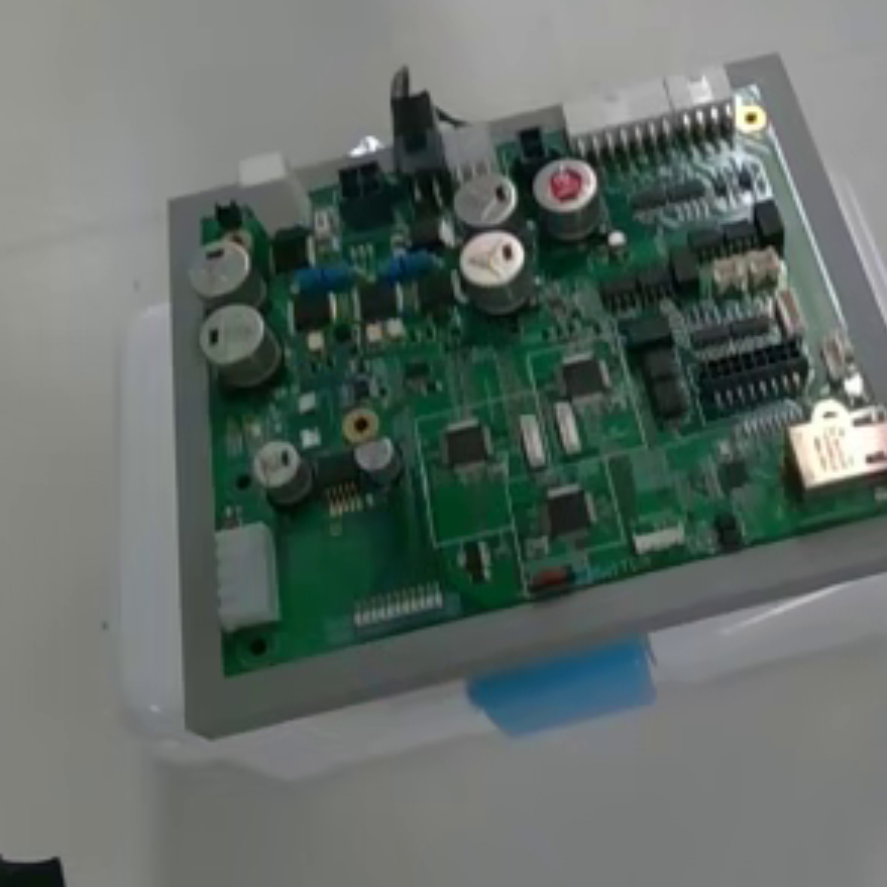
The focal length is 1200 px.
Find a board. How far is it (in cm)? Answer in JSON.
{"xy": [694, 355], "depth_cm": 31.4}
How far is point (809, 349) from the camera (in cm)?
31.0
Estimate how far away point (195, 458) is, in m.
0.31
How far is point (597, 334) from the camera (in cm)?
32.0
